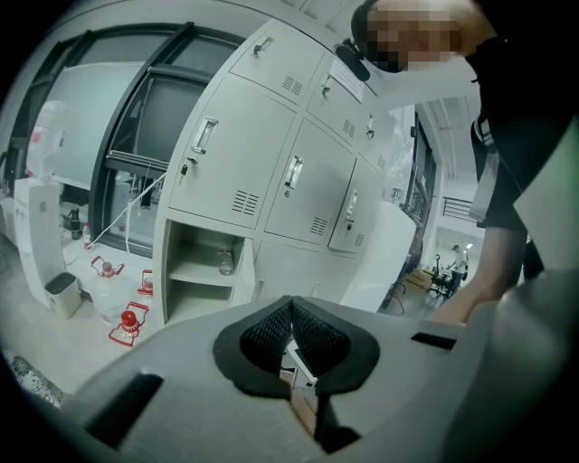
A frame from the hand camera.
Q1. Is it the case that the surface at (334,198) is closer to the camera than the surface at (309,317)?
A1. no

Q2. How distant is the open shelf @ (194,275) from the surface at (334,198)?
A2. 62.6 centimeters

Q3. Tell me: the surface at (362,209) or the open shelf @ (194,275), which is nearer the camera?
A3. the open shelf @ (194,275)

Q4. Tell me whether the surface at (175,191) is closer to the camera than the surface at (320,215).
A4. yes

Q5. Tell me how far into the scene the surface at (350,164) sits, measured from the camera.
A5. 53.6 centimeters

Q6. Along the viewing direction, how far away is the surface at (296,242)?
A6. 50.8 centimeters

